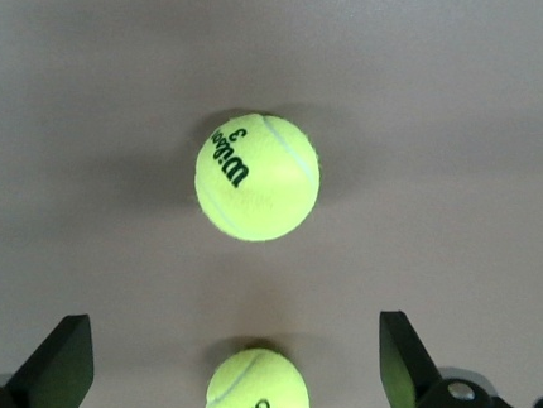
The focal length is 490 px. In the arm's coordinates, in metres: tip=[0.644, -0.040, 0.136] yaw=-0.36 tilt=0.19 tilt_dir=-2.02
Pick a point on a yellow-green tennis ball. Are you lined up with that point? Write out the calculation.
Yellow-green tennis ball: at (258, 163)
Where the gripper would land: (246, 215)
Gap right in the image ≈ 0.005 m
Gap up in the image ≈ 0.026 m
Image right, in the arm's axes = (cos(yaw), sin(yaw)) = (cos(-0.36), sin(-0.36)) = (0.936, -0.352)
Image up, in the arm's axes = (-sin(yaw), cos(yaw)) = (0.352, 0.936)
Move = gap right × image right + gap up × image up = 0.005 × (0.936, -0.352) + 0.026 × (0.352, 0.936) = (0.014, 0.023) m
Target = tip + move = (0.644, -0.040) + (0.014, 0.023) = (0.658, -0.017) m
Length of the move = √(0.014² + 0.023²) = 0.027 m
Lined up (within 0.02 m)? 0.027 ≥ 0.02, so no
